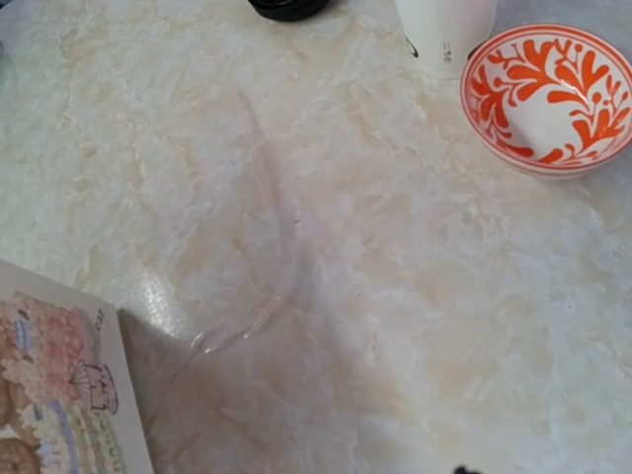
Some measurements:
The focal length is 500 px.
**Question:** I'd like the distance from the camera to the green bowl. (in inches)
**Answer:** I can't answer that: there isn't a green bowl in the photo.

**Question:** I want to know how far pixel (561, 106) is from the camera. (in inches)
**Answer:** Approximately 12.8 inches.

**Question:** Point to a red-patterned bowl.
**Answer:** (548, 99)

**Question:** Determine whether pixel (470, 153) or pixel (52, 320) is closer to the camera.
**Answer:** Pixel (52, 320).

